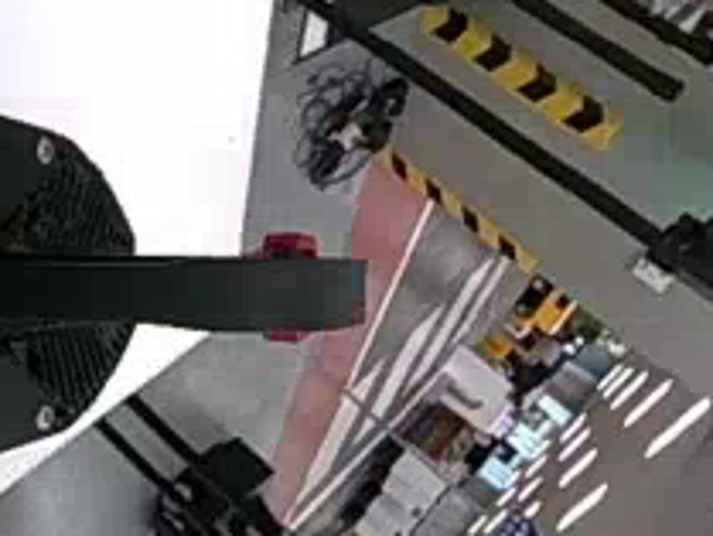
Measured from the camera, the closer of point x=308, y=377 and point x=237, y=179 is point x=237, y=179.
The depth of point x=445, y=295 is 6.46 meters.
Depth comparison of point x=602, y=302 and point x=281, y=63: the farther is point x=602, y=302.
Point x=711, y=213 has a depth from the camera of 2.38 meters.
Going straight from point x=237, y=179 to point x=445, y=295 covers 5.81 meters.
